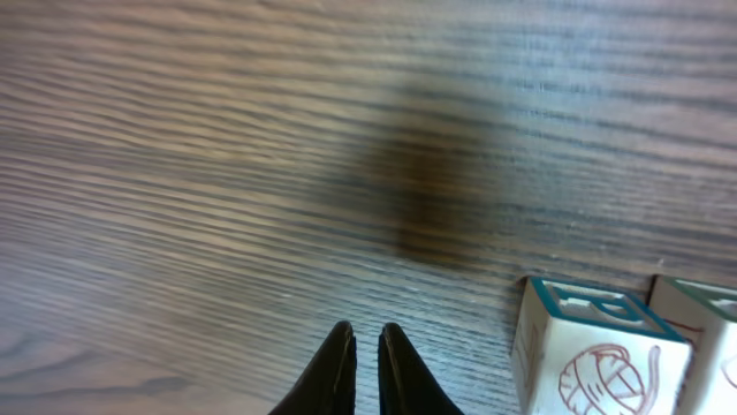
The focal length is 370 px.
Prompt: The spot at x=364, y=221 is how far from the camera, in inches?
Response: about 4.9 inches

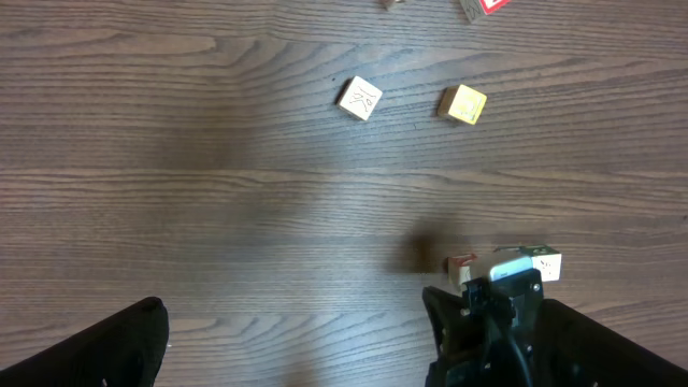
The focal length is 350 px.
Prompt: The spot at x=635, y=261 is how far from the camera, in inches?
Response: about 16.6 inches

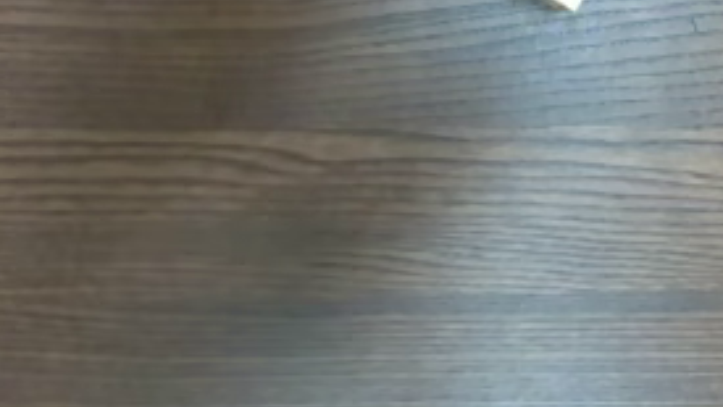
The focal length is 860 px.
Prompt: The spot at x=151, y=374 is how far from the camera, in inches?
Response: about 15.1 inches

